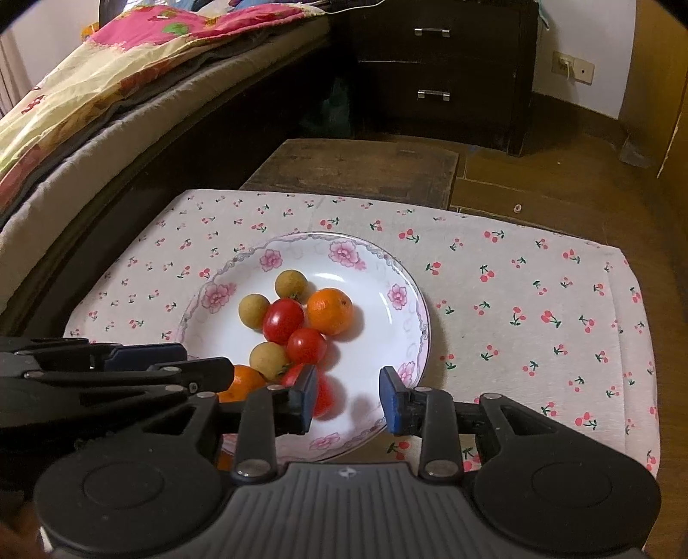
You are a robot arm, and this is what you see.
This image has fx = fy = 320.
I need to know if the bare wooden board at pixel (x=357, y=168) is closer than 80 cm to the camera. yes
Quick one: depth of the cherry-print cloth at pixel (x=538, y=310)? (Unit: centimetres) about 23.4 cm
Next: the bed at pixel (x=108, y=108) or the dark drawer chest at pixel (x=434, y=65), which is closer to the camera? the bed
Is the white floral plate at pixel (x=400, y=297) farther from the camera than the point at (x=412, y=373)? yes
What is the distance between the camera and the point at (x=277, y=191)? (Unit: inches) about 14.8 in
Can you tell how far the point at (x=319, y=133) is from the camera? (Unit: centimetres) about 84.1 cm
